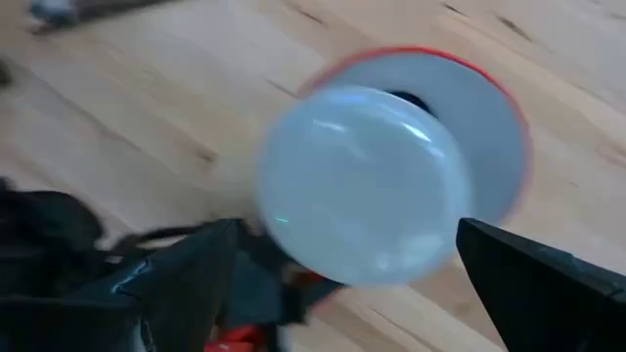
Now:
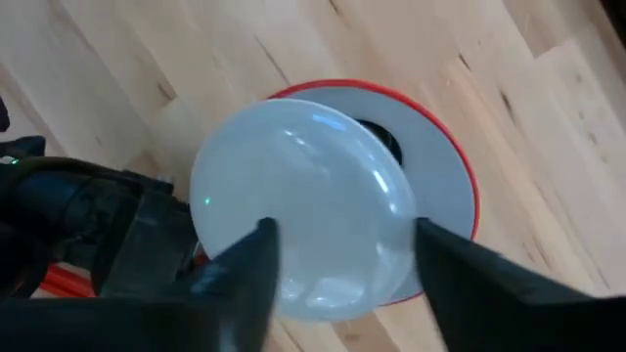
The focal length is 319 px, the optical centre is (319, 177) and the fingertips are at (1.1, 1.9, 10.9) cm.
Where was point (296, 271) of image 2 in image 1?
[377, 246]
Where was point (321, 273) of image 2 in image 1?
[399, 239]
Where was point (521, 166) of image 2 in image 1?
[555, 76]
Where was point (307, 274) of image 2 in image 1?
[387, 245]
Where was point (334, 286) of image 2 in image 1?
[414, 245]
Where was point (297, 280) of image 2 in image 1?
[382, 252]
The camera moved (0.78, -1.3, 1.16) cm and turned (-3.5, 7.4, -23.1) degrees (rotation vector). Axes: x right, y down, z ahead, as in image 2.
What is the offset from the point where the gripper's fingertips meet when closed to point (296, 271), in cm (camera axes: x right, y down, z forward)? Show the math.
Same point in image 1: (377, 246)
Lens distortion: small
Corrected for the turn = (377, 246) rotated by (3.5, -7.4, 23.1) degrees = (309, 234)
Shift in y = 234 − 271 = -37 px
Pixels from centre = 234 − 177 = 57 px
Depth = (focal length × move down − pixels from centre × move ahead) ÷ shift = (319 × (-1.3) − 57 × 1.16) ÷ (-37) = (-414.7 − 66.12) ÷ (-37) = -480.82 ÷ (-37) = 13.0 cm
Right of the camera = (x − centre x) × depth ÷ focal length = (296 − 319) × 13.0 ÷ 319 = -0.9 cm
Down from the camera = (y − centre y) × depth ÷ focal length = (271 − 177) × 13.0 ÷ 319 = 3.8 cm
From the fingertips = (right, down, depth) − fingertips = (-0.9, 3.8, 13.0) − (1.1, 1.9, 10.9) = (-2.0, 1.9, 2.1) cm
Between the fingers? no
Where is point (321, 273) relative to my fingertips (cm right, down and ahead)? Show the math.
Same point in image 1: (399, 239)
Lens distortion: small
Corrected for the turn = (399, 239) rotated by (3.5, -7.4, 23.1) degrees = (331, 236)
Shift in y = 236 − 273 = -37 px
Pixels from centre = 236 − 177 = 59 px
Depth = (focal length × move down − pixels from centre × move ahead) ÷ shift = (319 × (-1.3) − 59 × 1.16) ÷ (-37) = (-414.7 − 68.44) ÷ (-37) = -483.14 ÷ (-37) = 13.1 cm
Right of the camera = (x − centre x) × depth ÷ focal length = (321 − 319) × 13.1 ÷ 319 = 0.1 cm
Down from the camera = (y − centre y) × depth ÷ focal length = (273 − 177) × 13.1 ÷ 319 = 3.9 cm
From the fingertips = (right, down, depth) − fingertips = (0.1, 3.9, 13.1) − (1.1, 1.9, 10.9) = (-1.0, 2.0, 2.2) cm
Between the fingers? no
